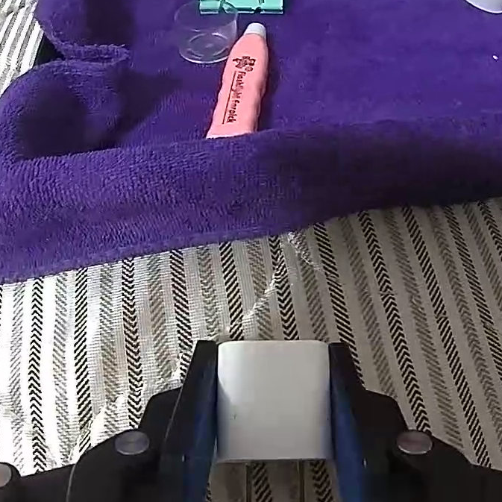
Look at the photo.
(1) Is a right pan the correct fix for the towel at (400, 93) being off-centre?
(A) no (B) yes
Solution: (B) yes
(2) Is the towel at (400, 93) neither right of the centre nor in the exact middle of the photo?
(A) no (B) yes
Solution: (A) no
